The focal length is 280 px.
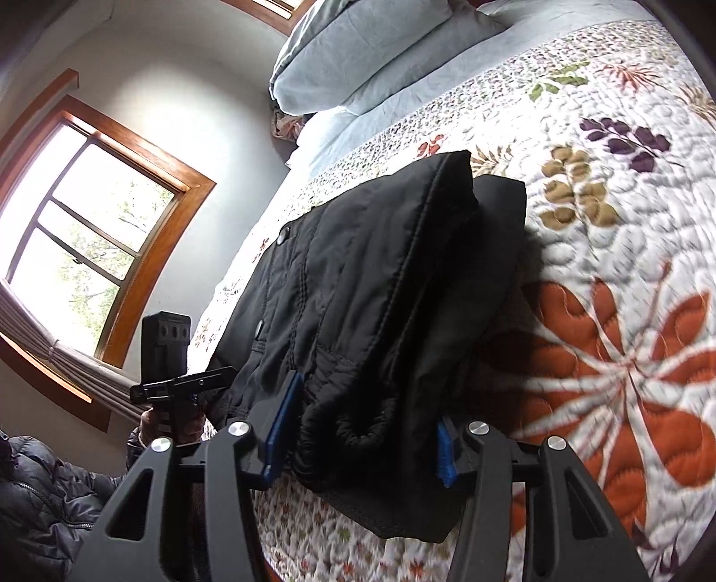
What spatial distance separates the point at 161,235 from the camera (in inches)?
49.84

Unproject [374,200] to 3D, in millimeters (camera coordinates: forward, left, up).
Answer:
(131, -9, 52)

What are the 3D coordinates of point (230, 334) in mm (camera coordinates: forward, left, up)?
(270, 135, -32)

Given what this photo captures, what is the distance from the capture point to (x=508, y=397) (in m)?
0.120

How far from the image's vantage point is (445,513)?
8.5cm

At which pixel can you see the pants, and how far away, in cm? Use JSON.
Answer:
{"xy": [358, 313], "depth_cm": 10.9}

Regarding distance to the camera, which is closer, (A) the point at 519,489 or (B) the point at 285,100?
(A) the point at 519,489

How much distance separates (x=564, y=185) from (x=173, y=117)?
216.6 cm

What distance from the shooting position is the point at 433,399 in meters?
0.093

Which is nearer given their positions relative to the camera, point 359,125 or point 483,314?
point 483,314

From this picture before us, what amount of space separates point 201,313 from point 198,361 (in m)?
0.838

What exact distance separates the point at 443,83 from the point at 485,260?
2.002 ft

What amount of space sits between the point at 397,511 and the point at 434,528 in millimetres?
19

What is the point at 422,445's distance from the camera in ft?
0.288

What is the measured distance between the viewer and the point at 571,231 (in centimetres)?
12.5

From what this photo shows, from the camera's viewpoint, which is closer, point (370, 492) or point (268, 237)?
point (370, 492)

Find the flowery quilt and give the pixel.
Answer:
(603, 223)

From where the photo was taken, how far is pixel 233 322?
10.82 inches

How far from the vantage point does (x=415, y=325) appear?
0.103m
